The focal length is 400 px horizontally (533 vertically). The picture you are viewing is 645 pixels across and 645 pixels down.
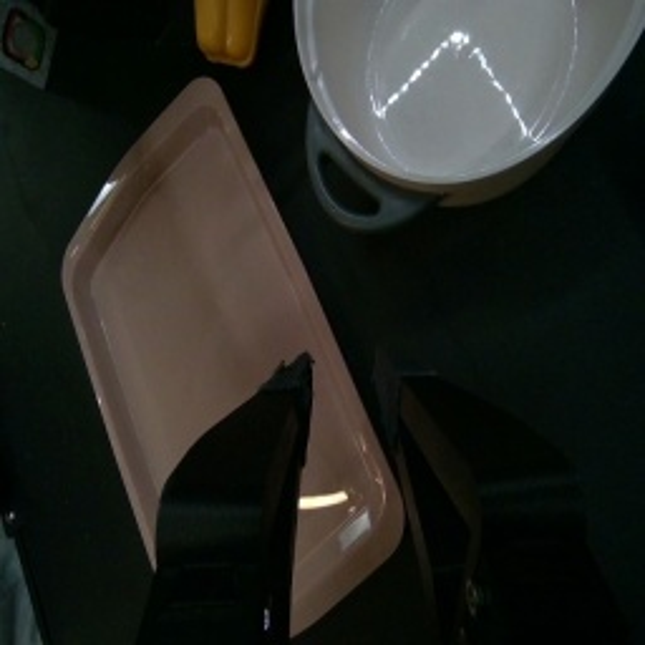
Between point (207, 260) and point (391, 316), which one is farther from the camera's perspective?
point (207, 260)

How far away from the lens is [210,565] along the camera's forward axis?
70 millimetres

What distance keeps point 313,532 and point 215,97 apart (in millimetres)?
178

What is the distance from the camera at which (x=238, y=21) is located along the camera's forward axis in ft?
0.60

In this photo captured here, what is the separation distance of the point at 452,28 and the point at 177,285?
174 millimetres

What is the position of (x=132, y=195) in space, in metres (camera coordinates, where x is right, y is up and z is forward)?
(-0.119, 0.058, 0.242)

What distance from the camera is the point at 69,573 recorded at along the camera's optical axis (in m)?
0.26

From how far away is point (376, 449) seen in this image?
0.594 feet

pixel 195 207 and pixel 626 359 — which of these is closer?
pixel 626 359

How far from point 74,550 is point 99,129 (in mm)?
213

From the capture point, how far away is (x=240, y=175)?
217 mm

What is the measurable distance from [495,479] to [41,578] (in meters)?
0.32

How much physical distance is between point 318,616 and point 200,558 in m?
0.14

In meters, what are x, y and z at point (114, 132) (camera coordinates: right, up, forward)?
(-0.141, 0.095, 0.263)

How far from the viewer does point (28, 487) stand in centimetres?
28.0

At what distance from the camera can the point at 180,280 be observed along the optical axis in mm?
232

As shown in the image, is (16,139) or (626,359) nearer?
(626,359)

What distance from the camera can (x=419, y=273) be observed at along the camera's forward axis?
0.18 metres

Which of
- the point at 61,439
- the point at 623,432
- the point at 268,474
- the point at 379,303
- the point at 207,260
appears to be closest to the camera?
the point at 268,474

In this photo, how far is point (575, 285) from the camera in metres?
0.16

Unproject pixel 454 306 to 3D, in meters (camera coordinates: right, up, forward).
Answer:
(0.057, 0.005, 0.174)

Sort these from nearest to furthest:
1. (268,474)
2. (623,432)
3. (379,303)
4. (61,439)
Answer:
1. (268,474)
2. (623,432)
3. (379,303)
4. (61,439)

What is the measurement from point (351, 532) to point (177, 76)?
0.22m
